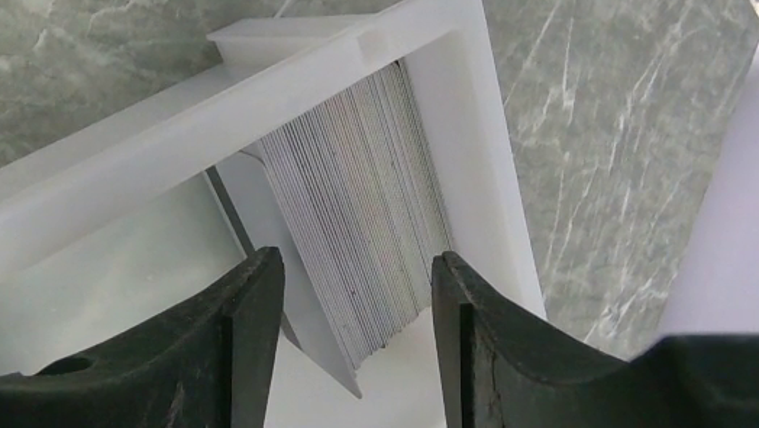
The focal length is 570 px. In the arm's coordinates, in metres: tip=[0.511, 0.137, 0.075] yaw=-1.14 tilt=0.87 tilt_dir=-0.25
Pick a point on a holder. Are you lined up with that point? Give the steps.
Holder: pixel (470, 121)
Going straight down, the gripper lands at: (345, 242)
Gap right in the picture: about 0.029 m
Gap up in the picture: about 0.034 m
Picture right, in the arm's axes = (cos(yaw), sin(yaw)) = (cos(-1.14), sin(-1.14)) = (0.418, -0.909)
Picture up, in the arm's axes = (-sin(yaw), cos(yaw)) = (0.909, 0.418)
Move = gap right * picture right + gap up * picture up = 0.029 * (0.418, -0.909) + 0.034 * (0.909, 0.418) = (0.043, -0.012) m
New position = tip + move = (0.511, 0.137) + (0.043, -0.012) = (0.554, 0.125) m
Length of the move = sqrt(0.043^2 + (-0.012)^2) = 0.045 m
Lined up (within 0.02 m)? 0.045 >= 0.02, so no
